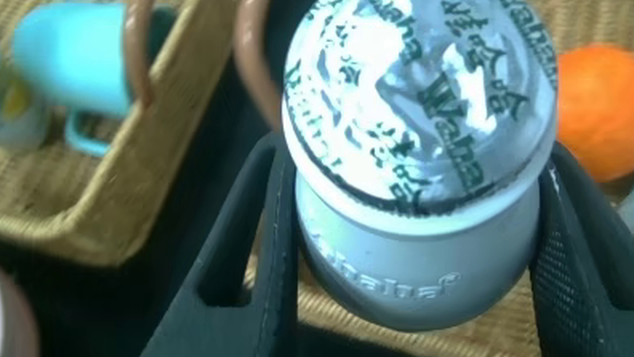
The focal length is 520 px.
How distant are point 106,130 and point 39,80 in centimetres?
5.4

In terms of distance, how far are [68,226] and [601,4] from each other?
0.38 metres

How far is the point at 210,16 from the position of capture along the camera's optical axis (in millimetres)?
372

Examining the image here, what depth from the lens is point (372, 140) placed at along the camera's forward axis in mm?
68

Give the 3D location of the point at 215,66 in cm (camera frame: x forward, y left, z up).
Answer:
(39.3, 7.4, 8.3)

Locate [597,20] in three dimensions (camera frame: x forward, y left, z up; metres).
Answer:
(0.354, -0.203, 0.115)

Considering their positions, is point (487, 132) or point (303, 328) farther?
point (303, 328)

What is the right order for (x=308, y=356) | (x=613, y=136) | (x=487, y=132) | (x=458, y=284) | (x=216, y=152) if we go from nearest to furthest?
(x=487, y=132) → (x=458, y=284) → (x=613, y=136) → (x=308, y=356) → (x=216, y=152)

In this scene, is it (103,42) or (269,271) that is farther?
(103,42)

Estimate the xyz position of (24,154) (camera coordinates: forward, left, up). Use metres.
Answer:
(0.407, 0.215, 0.018)

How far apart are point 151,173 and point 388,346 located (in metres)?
0.19

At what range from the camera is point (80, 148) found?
0.39 metres

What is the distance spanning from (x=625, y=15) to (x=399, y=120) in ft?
1.22

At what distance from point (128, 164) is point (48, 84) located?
9.2 cm

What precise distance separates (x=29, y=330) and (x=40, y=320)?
6.0 cm

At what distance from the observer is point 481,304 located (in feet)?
0.31

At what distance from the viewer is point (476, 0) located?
0.238 ft

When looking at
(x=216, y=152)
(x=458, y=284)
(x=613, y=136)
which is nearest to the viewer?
(x=458, y=284)

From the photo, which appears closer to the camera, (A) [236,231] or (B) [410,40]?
(B) [410,40]

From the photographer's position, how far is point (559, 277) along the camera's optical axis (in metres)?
0.09

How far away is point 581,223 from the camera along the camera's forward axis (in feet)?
0.29

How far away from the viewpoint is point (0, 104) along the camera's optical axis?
0.35 metres

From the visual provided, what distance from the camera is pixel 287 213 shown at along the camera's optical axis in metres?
0.10
